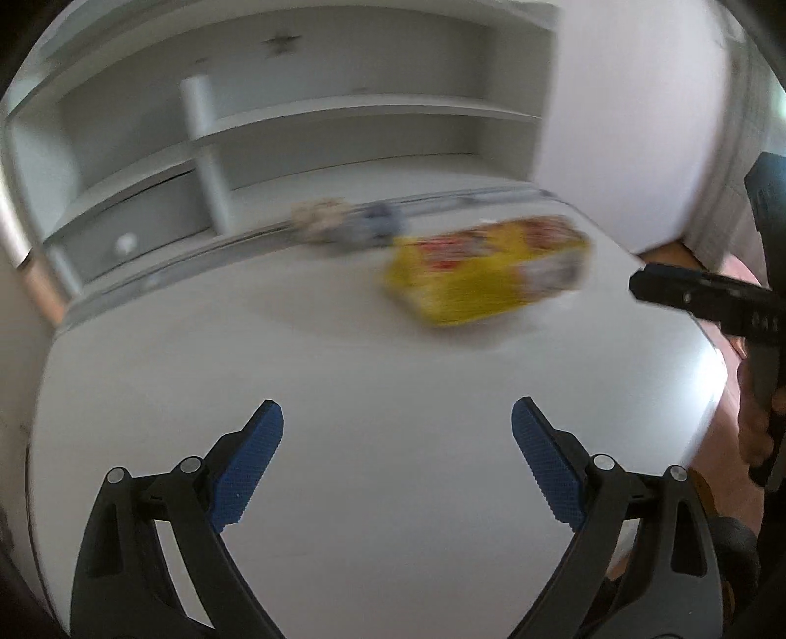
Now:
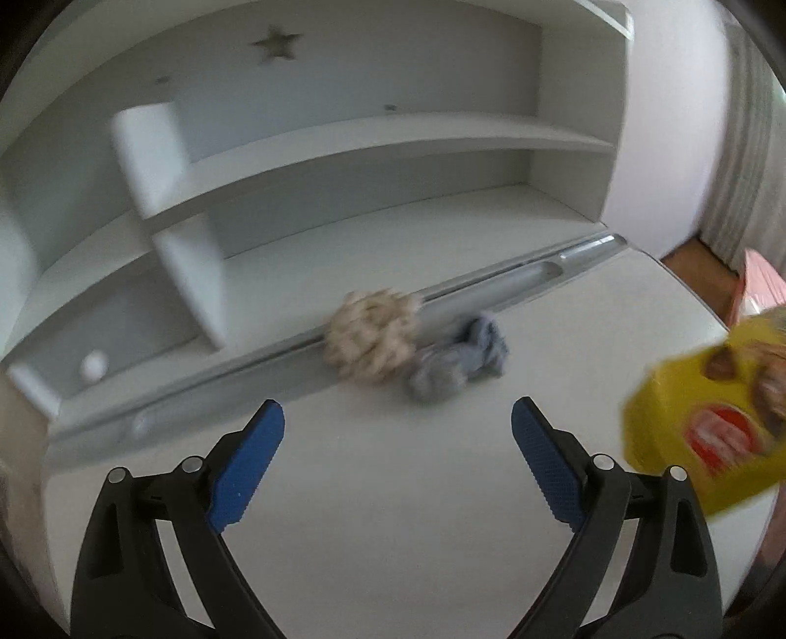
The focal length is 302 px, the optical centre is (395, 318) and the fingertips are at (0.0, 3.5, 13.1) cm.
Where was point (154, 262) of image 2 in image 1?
[192, 166]
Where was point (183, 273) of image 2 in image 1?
[208, 178]
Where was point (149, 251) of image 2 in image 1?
[190, 159]
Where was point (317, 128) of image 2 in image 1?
[308, 101]
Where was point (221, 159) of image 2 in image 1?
[240, 116]
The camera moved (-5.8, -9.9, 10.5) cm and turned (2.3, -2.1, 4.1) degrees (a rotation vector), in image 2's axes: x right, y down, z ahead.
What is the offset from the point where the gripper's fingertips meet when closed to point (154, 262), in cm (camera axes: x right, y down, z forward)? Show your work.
In image 1: (192, 166)
Lens distortion: too large to triangulate
Depth ≈ 14.7 cm
Right of the camera ≈ -15.5 cm
Down from the camera ≈ -3.6 cm
From the fingertips = (right, down, depth) - fingertips = (-15.5, -3.6, 14.7) - (0.0, 3.5, 13.1) = (-15.5, -7.1, 1.6) cm
Is that point where the fingertips would close? no
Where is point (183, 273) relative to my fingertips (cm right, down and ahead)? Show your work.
In image 1: (208, 178)
Lens distortion: too large to triangulate
Depth ≈ 17.1 cm
Right of the camera ≈ -14.7 cm
Down from the camera ≈ -3.1 cm
From the fingertips = (right, down, depth) - fingertips = (-14.7, -3.1, 17.1) - (0.0, 3.5, 13.1) = (-14.7, -6.6, 4.0) cm
Is that point where the fingertips would close? no
